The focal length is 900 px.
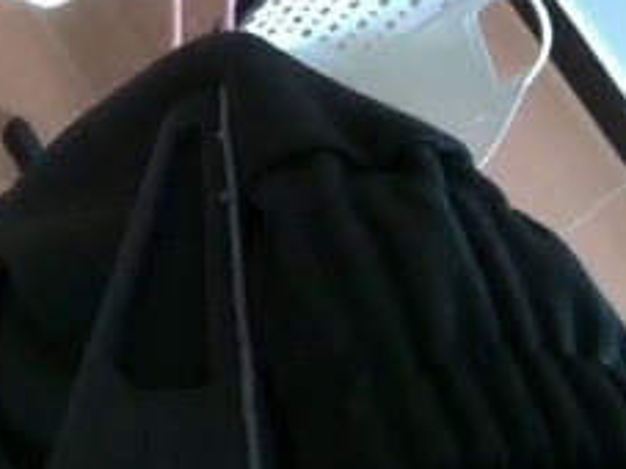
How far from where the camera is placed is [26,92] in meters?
1.324

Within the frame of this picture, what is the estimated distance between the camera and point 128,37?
1.417m

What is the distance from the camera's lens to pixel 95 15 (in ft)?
4.607

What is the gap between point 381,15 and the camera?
1392mm

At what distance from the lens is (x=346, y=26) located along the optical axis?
1.447m

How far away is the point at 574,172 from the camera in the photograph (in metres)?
1.690

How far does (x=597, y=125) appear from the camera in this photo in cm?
174.3
